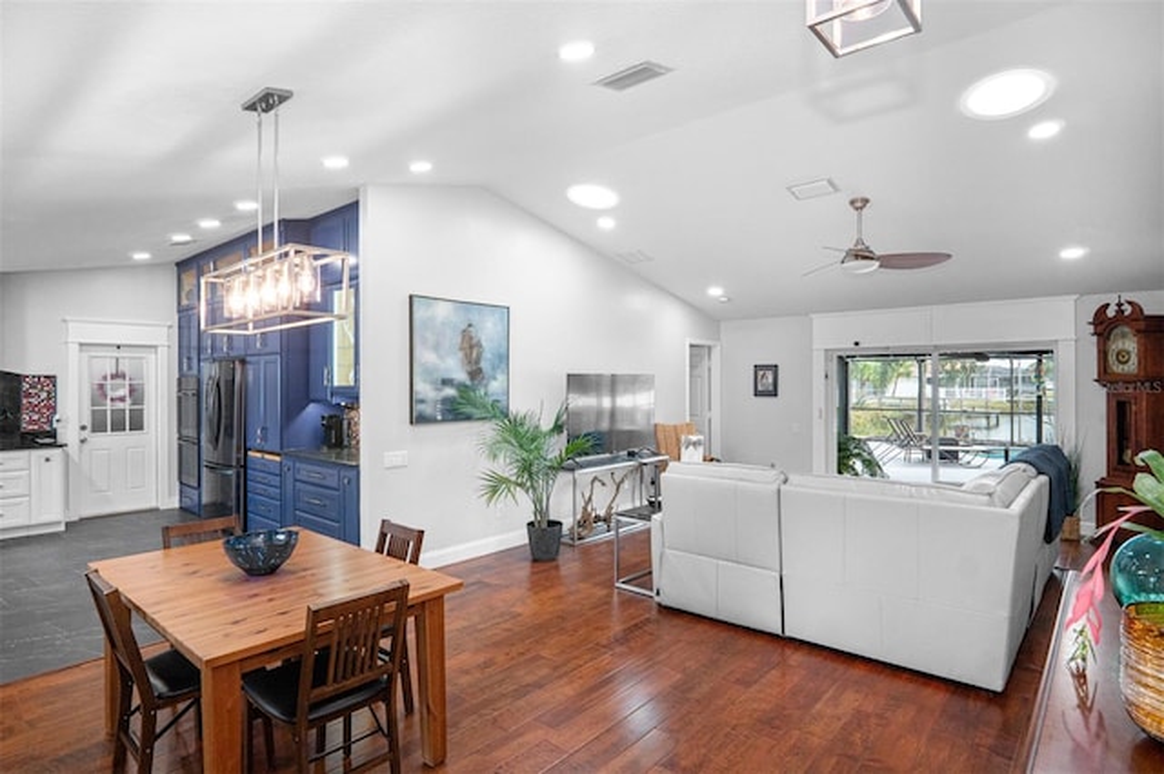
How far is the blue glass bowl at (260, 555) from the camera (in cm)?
262.3
